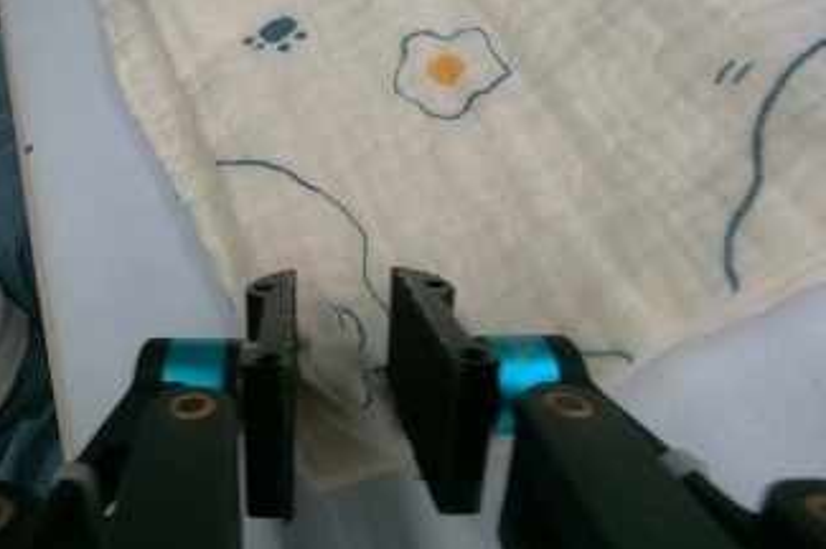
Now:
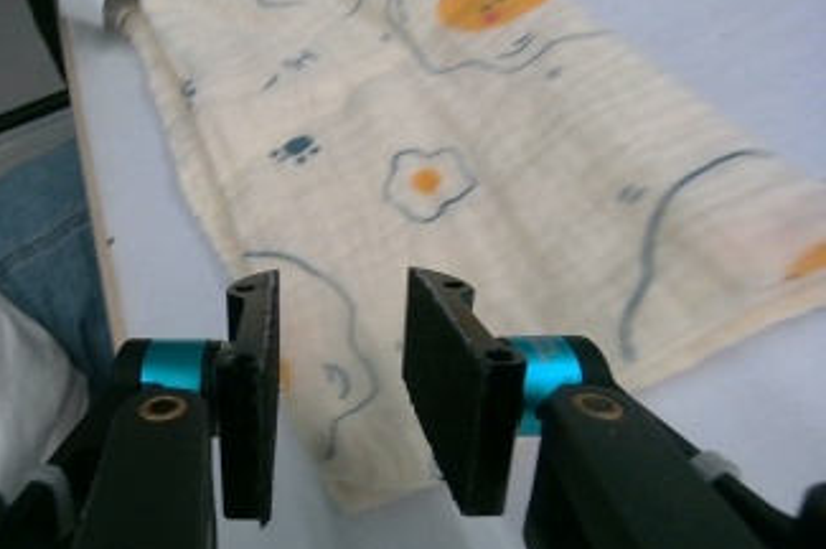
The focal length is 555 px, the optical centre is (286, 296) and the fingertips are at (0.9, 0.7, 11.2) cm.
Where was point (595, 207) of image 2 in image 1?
[680, 92]
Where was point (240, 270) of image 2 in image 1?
[209, 183]
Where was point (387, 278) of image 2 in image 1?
[405, 191]
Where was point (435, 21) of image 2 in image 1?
out of view
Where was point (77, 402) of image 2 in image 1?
[14, 343]
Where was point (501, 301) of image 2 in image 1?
[555, 215]
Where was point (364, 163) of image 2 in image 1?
[365, 50]
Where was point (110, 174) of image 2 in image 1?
[34, 65]
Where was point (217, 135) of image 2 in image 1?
[174, 18]
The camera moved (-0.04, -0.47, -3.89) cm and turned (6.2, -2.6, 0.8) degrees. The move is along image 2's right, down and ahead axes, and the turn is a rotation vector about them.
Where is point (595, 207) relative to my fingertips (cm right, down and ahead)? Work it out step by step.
Same point in image 1: (680, 92)
Lens distortion: small
Without the rotation = (680, 92) rotated by (-6.2, 2.6, -0.8) degrees = (702, 147)
Parallax in x = 702 - 595 = 107 px
Pixels from centre = 702 - 286 = 416 px
Depth = (focal length * move right - pixels from centre * move ahead) / parallax = (555 * (-0.04) - 416 * (-3.89)) / 107 = (-22.2 - (-1618.24)) / 107 = 1596.04 / 107 = 14.9 cm
Right of the camera = (x - centre x) * depth / focal length = (595 - 286) * 14.9 / 555 = 8.3 cm
Down from the camera = (y - centre y) * depth / focal length = (207 - 296) * 14.9 / 555 = -2.4 cm
From the fingertips = (right, down, depth) - fingertips = (8.3, -2.4, 14.9) - (0.9, 0.7, 11.2) = (7.4, -3.1, 3.7) cm
Between the fingers? no
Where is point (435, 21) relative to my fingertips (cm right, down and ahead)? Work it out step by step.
Same point in image 1: out of view, so can't triangulate
Depth by eye ≈ 22.0 cm
Right of the camera = (x - centre x) * depth / focal length = (435 - 286) * 22.0 / 555 = 5.9 cm
Down from the camera = (y - centre y) * depth / focal length = (21 - 296) * 22.0 / 555 = -10.9 cm
From the fingertips = (right, down, depth) - fingertips = (5.9, -10.9, 22.0) - (0.9, 0.7, 11.2) = (5.0, -11.6, 10.8) cm
Between the fingers? no
